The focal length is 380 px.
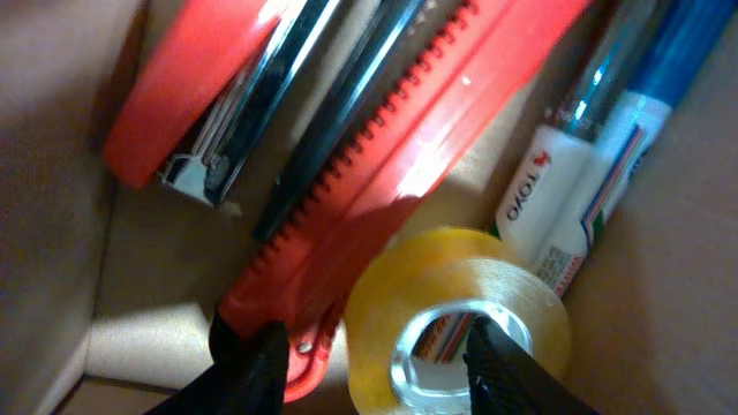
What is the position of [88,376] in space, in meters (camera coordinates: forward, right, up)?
(0.115, -0.088, -0.052)

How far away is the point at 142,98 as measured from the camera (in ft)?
0.26

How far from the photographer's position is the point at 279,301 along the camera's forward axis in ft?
0.28

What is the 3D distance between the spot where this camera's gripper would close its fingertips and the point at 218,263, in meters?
0.05

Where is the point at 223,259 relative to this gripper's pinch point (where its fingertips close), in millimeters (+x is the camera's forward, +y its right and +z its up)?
(10, -41, 19)

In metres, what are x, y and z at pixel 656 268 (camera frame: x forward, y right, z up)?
(0.092, 0.071, -0.015)

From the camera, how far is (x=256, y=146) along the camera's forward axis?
90mm

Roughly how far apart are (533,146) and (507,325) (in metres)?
0.05

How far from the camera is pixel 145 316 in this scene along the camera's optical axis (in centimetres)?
10.9

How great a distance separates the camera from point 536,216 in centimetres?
10.0

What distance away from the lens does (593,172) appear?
97mm

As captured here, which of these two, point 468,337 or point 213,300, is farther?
point 213,300

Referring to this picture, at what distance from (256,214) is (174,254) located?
26 mm

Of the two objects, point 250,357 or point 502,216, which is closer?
point 250,357

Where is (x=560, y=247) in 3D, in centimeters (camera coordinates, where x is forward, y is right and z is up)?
(9.7, 4.9, -1.0)

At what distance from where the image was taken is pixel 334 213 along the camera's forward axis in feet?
0.27

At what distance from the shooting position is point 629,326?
3.75 inches

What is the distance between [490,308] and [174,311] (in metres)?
0.09

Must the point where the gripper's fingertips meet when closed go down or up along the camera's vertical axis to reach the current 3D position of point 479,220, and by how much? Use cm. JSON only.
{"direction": "up", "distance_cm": 3.0}

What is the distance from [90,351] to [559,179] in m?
0.14

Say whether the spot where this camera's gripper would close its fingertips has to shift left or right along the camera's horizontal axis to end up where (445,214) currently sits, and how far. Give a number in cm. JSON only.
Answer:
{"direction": "right", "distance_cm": 2.3}

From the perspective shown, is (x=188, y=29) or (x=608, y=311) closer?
(x=188, y=29)

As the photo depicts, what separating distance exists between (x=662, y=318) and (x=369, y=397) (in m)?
0.07

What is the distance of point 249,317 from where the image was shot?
0.09 metres
